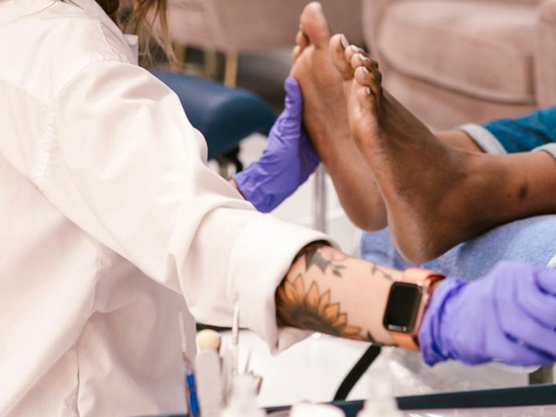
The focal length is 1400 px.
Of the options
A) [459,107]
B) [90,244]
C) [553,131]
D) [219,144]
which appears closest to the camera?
[90,244]

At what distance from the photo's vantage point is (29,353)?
3.42 ft

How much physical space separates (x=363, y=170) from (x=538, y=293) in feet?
2.74

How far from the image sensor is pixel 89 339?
1069 mm

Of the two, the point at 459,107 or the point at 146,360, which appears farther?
the point at 459,107

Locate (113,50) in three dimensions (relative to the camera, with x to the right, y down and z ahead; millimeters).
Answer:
(-121, -117, 1040)

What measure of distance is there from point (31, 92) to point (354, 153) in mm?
654

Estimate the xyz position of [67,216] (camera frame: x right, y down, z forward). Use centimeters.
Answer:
(-15, 0, 99)

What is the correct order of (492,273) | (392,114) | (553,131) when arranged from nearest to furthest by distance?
(492,273) → (392,114) → (553,131)

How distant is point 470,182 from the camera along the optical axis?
1.54m

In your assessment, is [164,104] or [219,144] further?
[219,144]

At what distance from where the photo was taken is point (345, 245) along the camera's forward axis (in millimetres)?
2706

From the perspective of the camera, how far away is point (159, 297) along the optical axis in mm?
1141

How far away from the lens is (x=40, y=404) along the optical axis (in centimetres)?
107

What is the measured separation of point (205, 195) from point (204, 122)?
1449mm

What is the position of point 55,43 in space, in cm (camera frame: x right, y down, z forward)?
(-16, -12, 100)

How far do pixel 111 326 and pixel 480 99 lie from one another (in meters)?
2.19

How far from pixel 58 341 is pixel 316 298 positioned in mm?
267

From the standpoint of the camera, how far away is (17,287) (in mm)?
1060

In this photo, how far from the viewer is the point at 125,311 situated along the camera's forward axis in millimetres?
1105

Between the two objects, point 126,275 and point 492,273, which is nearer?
point 492,273

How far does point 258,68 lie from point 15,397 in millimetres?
4596

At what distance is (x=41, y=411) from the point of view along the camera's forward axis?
1.07 m
